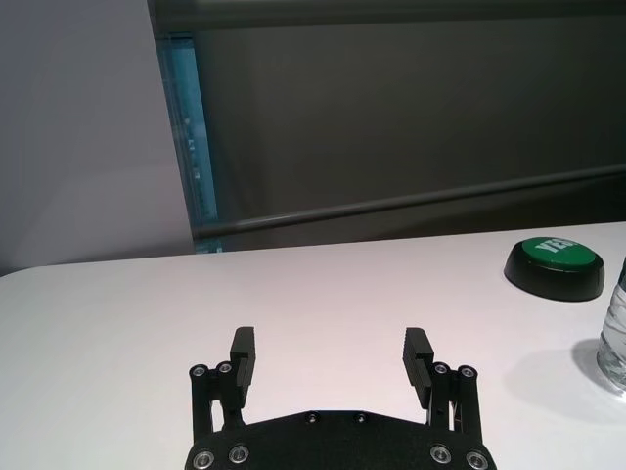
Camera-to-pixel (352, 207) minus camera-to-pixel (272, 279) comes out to 13 inches.
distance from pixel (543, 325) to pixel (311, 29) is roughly 27 inches
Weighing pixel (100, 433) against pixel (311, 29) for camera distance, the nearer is pixel (100, 433).
